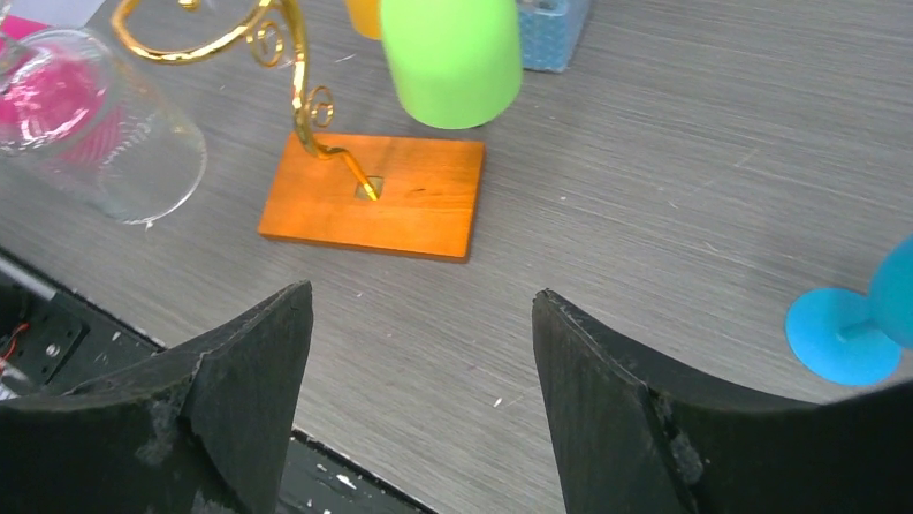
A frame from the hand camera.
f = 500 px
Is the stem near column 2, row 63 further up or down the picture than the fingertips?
up
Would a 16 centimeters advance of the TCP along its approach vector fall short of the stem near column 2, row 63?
no
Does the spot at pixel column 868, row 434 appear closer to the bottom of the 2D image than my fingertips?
yes
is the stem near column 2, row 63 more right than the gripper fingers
no
